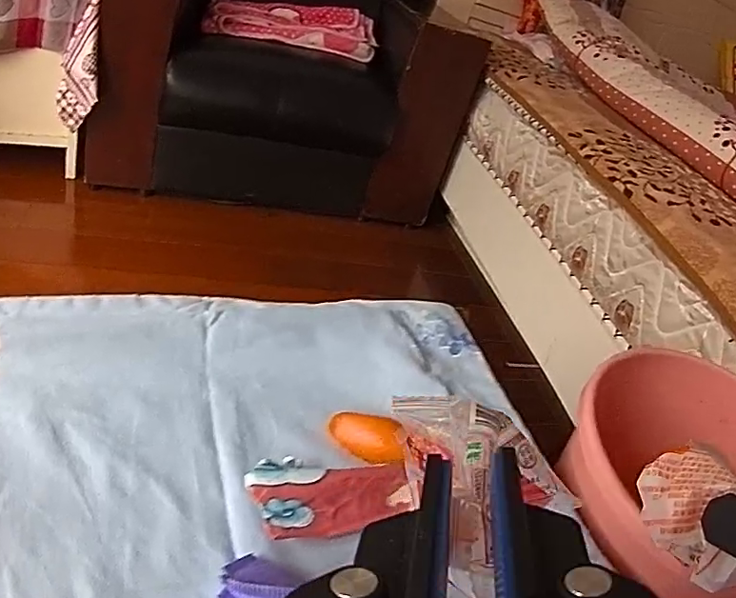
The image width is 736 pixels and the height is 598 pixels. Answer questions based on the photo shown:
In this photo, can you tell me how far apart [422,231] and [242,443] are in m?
1.332

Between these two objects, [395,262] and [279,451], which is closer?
[279,451]

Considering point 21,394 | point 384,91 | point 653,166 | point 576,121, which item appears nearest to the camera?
point 21,394

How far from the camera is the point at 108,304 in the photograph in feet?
1.088

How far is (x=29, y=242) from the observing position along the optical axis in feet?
3.792

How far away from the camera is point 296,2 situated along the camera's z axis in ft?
5.041

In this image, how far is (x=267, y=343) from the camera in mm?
349

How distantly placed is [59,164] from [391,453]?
147.9cm

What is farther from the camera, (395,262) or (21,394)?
(395,262)

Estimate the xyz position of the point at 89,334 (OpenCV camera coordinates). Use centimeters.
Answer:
(-16.3, 1.9, 31.3)

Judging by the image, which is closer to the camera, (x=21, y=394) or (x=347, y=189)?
(x=21, y=394)

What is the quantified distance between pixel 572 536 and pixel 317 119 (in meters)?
1.323

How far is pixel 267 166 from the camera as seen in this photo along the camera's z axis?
1380 millimetres

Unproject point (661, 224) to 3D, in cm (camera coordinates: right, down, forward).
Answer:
(43.2, -11.6, 79.0)

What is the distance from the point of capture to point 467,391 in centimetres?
36.0

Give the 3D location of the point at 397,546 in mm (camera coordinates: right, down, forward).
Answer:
(4, 41, 91)

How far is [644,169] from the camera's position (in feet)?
3.023

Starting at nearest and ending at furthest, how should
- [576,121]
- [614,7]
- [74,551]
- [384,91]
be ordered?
[74,551] → [576,121] → [384,91] → [614,7]

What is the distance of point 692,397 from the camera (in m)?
0.417

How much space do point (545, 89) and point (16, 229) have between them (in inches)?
49.55

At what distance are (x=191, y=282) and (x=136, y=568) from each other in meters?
1.014

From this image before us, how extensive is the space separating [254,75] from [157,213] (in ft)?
1.300

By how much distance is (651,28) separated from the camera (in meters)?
1.864
